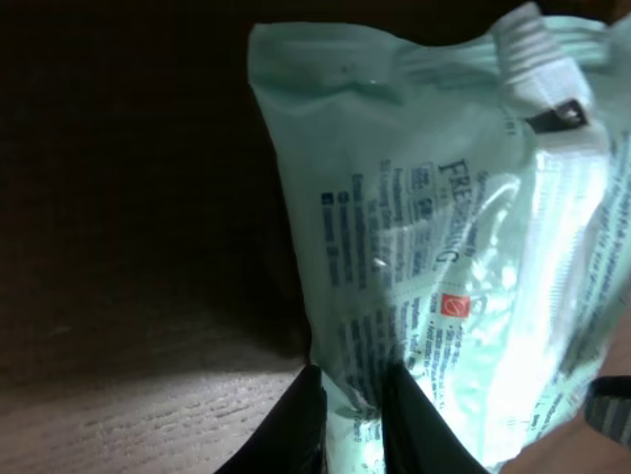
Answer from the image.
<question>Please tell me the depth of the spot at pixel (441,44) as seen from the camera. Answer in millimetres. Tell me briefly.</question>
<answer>From where the picture was taken, the spot at pixel (441,44) is about 80 millimetres away.</answer>
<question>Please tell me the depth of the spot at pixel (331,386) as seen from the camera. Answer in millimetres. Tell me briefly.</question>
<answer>From where the picture was taken, the spot at pixel (331,386) is about 93 millimetres away.</answer>
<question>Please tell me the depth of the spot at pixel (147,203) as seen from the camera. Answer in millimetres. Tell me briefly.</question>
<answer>From where the picture was taken, the spot at pixel (147,203) is about 74 millimetres away.</answer>
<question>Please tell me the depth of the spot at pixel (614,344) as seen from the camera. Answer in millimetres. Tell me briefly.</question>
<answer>From where the picture was taken, the spot at pixel (614,344) is about 158 millimetres away.</answer>
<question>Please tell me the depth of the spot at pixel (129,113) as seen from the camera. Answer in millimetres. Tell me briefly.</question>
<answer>From where the picture was taken, the spot at pixel (129,113) is about 67 millimetres away.</answer>
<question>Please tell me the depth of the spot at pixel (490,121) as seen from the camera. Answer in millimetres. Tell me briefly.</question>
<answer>From where the picture was taken, the spot at pixel (490,121) is about 84 millimetres away.</answer>
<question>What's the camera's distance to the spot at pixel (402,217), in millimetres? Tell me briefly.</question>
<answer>The distance from the camera to the spot at pixel (402,217) is 83 millimetres.</answer>
